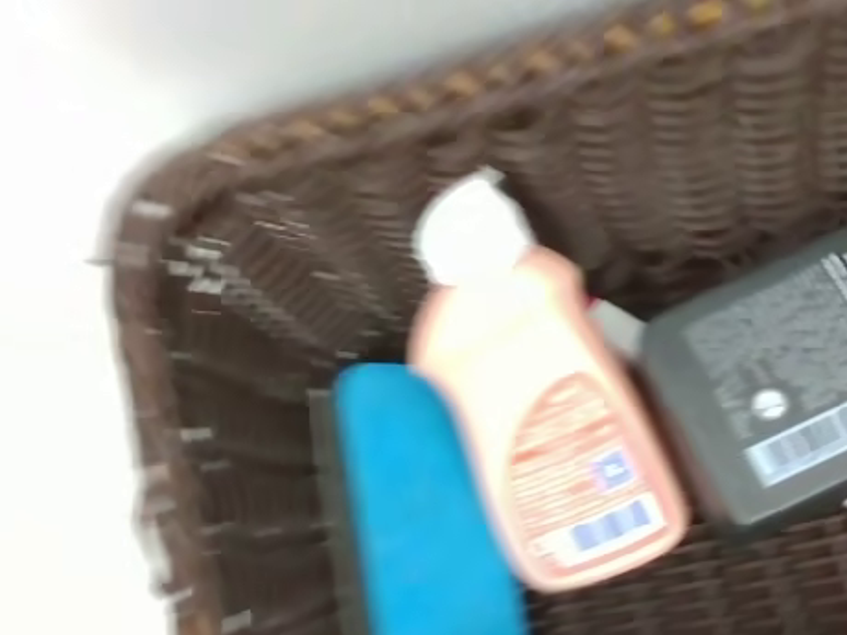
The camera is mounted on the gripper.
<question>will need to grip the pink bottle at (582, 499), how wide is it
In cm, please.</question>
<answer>About 4.5 centimetres, judging by the image.</answer>
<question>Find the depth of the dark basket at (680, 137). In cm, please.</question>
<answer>That's 30.3 centimetres.</answer>
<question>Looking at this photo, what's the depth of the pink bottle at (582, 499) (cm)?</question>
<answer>Somewhere near 29.3 centimetres.</answer>
